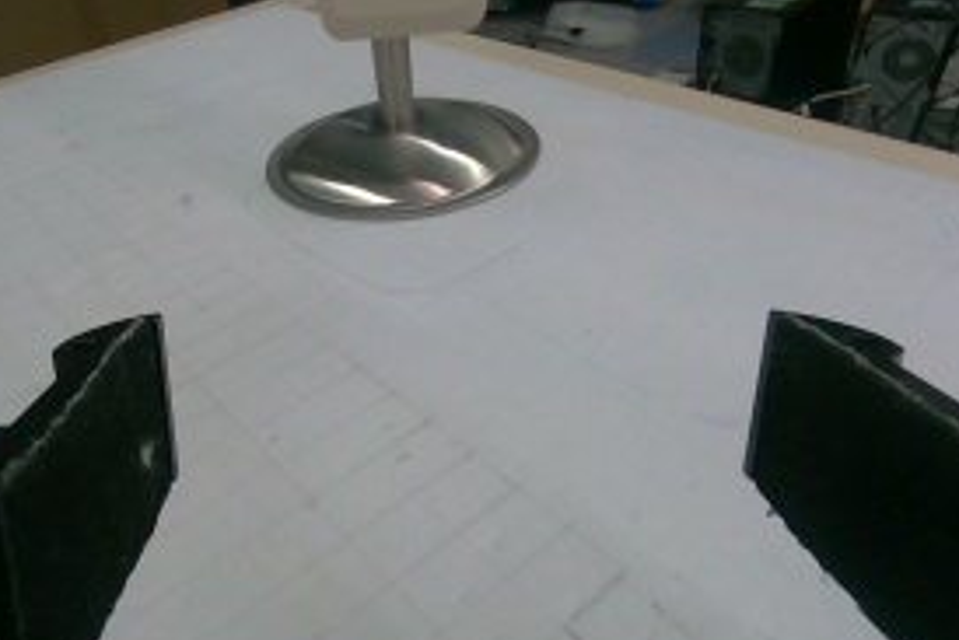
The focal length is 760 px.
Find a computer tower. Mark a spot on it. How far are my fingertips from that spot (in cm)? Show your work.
Where the fingertips would meet: pixel (441, 372), depth ~ 11.2 cm
Computer tower: pixel (918, 12), depth ~ 134.2 cm
Ahead = object depth - fingertip depth = 134.2 - 11.2 = 123.0 cm
Right of the fingertips ~ 94.7 cm
Down from the fingertips ~ -56.8 cm
Straight-line distance = sqrt(ahead**2 + right**2 + down**2) = sqrt(123.0**2 + 94.7**2 + (-56.8)**2) = 165.3 cm
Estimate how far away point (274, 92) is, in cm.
52.0
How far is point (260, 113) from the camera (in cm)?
49.1
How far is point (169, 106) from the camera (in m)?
0.522
